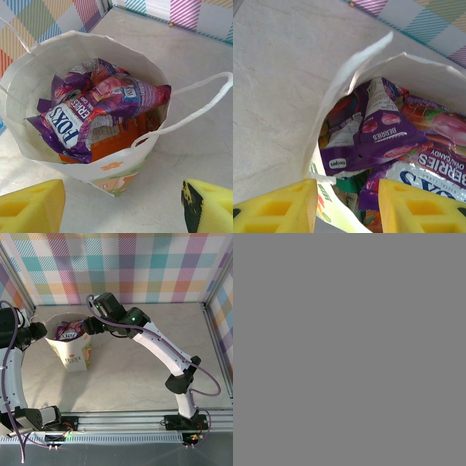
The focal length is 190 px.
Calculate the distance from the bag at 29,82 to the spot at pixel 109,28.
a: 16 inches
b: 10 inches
a
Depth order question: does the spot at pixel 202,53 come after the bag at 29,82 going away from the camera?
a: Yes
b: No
a
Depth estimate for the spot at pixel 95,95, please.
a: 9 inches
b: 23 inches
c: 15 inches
a
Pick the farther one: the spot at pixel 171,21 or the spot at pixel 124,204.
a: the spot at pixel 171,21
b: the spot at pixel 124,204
a
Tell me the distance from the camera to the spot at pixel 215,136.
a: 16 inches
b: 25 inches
a
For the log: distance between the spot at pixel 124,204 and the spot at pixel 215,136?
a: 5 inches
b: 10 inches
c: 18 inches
b
